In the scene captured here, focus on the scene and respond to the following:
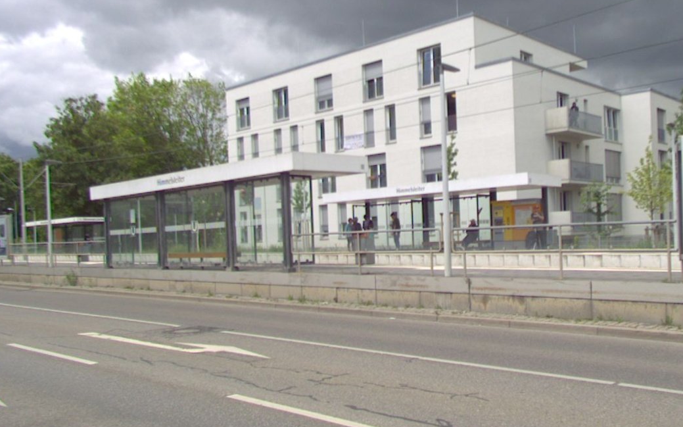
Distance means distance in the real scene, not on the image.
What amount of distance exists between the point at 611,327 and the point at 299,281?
25.6 feet

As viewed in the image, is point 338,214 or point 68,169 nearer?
point 338,214

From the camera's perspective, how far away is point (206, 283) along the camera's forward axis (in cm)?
1825

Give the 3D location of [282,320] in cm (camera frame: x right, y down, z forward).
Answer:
(-105, 188, 1198)

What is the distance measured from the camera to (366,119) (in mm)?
45035

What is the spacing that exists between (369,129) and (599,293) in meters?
35.4

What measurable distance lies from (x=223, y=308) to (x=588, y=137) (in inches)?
1274

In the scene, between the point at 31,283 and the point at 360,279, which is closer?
the point at 360,279

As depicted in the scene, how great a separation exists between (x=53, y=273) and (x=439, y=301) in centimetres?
1839

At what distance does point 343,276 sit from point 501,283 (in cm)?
404

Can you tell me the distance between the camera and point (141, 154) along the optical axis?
2635 inches

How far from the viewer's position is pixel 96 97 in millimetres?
59174

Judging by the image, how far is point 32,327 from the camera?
1201 centimetres

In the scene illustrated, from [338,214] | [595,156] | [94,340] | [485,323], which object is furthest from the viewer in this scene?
[338,214]

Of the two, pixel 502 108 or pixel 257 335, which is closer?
pixel 257 335

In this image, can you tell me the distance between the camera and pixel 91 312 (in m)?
14.6

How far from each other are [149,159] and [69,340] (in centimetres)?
6089

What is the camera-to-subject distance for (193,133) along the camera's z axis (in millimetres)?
66416

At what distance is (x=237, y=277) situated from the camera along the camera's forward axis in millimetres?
17215

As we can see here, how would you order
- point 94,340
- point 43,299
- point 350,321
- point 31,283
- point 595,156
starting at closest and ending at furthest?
1. point 94,340
2. point 350,321
3. point 43,299
4. point 31,283
5. point 595,156

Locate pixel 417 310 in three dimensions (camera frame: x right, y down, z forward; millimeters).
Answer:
(1432, 1748, 12065)

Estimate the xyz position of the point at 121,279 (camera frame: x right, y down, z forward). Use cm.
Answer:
(-698, 206, 2174)

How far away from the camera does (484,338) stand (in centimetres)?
916
